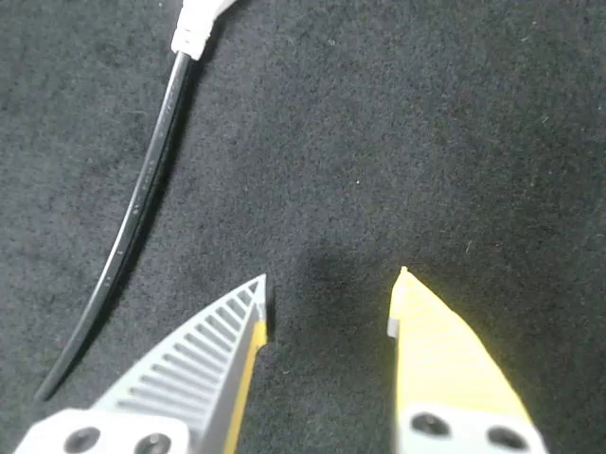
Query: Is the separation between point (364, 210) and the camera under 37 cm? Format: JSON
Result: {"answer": true}
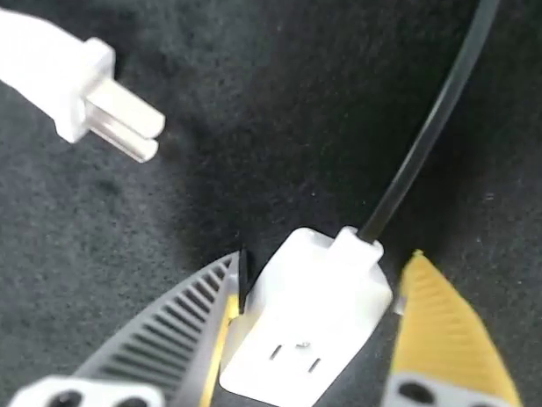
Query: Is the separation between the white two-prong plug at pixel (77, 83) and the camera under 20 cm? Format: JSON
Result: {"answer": true}
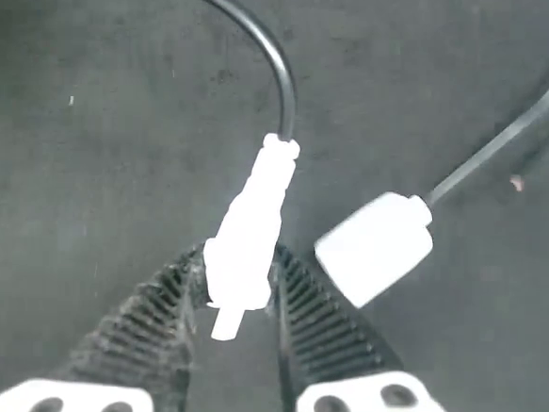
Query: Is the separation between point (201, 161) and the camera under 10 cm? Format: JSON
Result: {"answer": false}
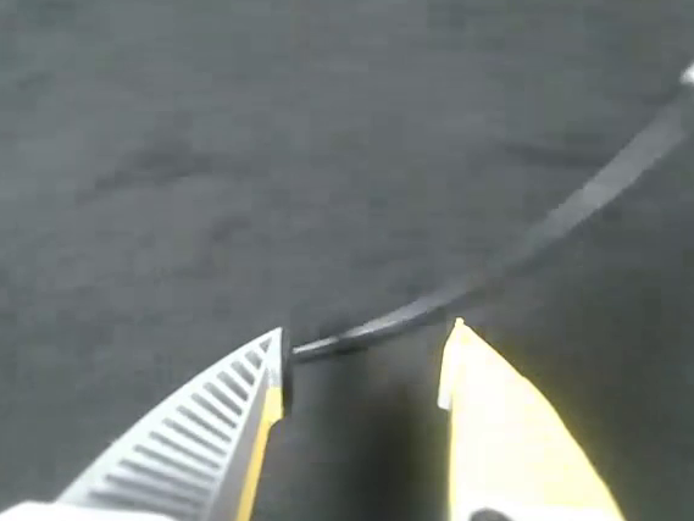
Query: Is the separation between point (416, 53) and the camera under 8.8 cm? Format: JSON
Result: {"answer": false}
